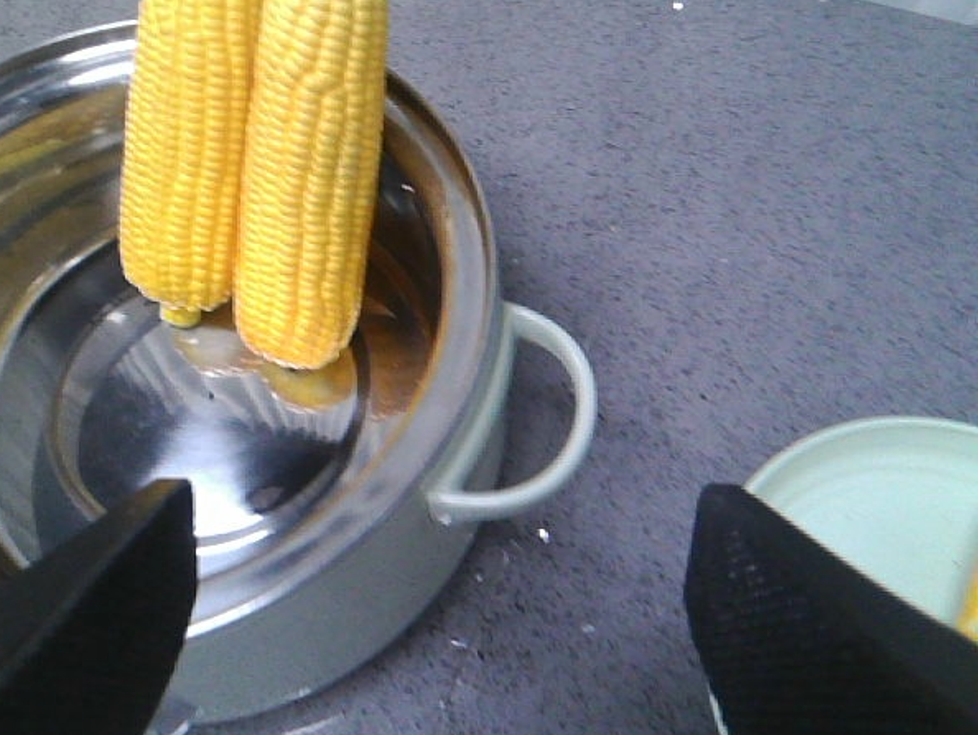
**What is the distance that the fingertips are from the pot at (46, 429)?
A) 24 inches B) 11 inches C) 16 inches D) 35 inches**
B

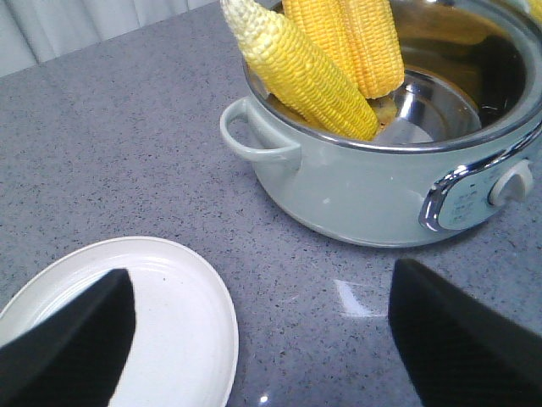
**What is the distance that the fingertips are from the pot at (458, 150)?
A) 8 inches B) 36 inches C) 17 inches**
A

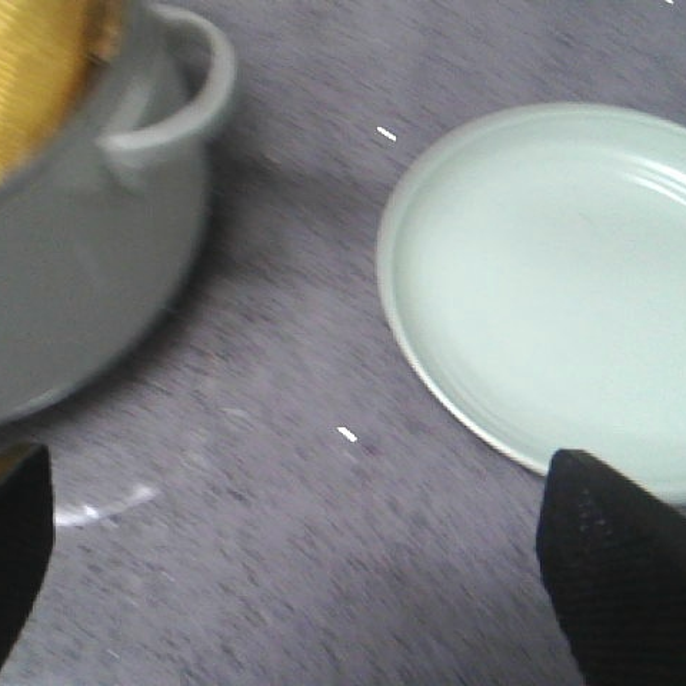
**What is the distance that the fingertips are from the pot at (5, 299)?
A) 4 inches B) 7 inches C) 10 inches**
B

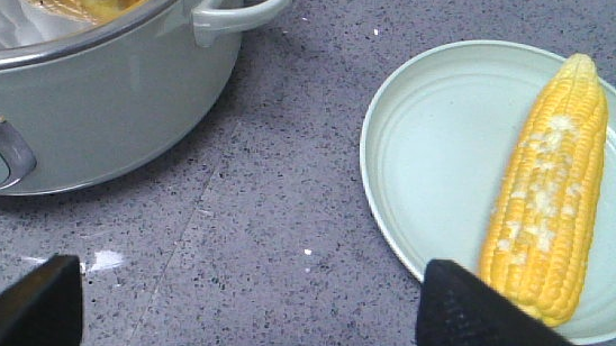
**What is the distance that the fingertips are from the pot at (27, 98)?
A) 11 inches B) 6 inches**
B

